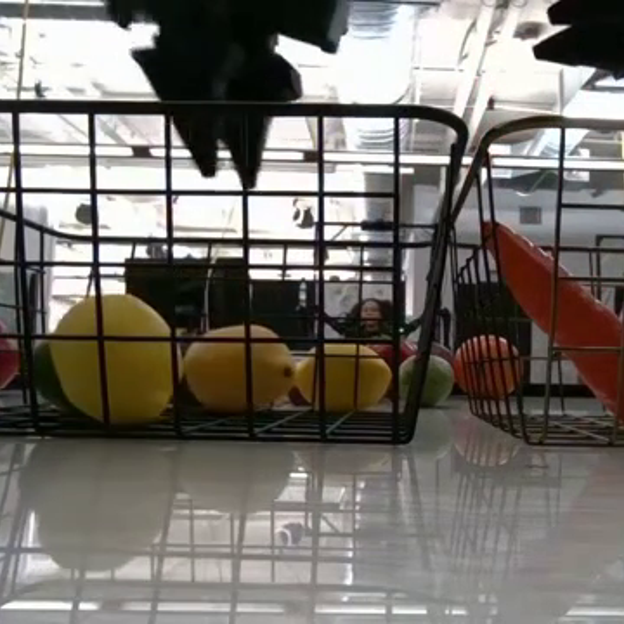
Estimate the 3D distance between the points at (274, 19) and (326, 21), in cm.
3.9
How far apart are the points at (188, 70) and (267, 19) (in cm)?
6.8
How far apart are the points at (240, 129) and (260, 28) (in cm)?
7.6
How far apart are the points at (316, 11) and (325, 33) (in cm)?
1.3
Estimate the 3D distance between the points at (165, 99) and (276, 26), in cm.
9.6
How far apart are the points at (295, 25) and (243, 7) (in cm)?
3.3
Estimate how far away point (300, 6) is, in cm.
34.5
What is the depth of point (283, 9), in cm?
34.6
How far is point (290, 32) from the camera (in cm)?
37.9
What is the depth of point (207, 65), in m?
0.33
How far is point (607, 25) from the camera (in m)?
0.46
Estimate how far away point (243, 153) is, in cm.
41.7
